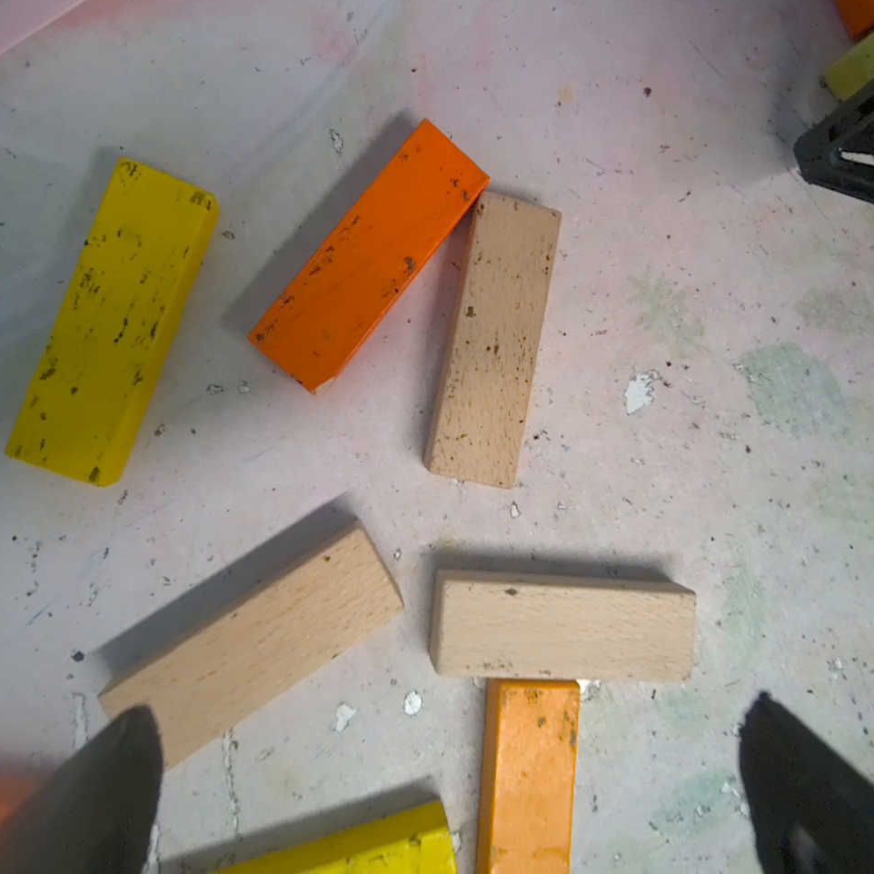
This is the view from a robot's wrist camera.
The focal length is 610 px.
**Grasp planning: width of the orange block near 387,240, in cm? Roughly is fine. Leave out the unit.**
3

